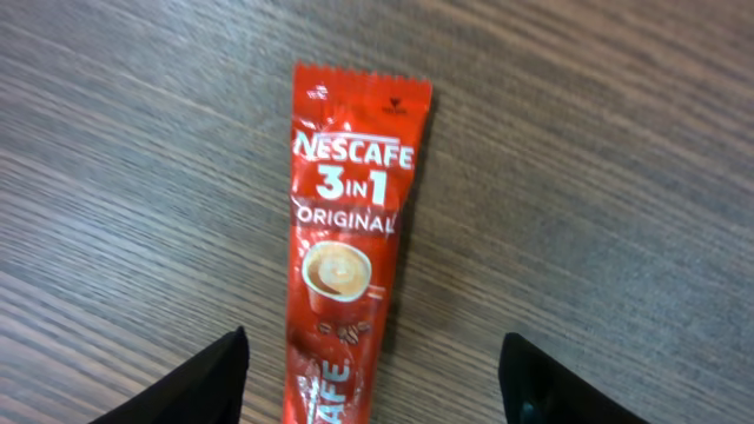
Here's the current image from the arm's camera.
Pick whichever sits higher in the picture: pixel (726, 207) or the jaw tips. Pixel (726, 207).
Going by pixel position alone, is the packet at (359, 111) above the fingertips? Yes.
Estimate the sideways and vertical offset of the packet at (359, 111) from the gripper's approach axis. 0.003 m to the left / 0.054 m up.
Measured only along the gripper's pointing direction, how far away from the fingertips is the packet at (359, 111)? Approx. 0.026 m.
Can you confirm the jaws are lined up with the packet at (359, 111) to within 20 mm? No.
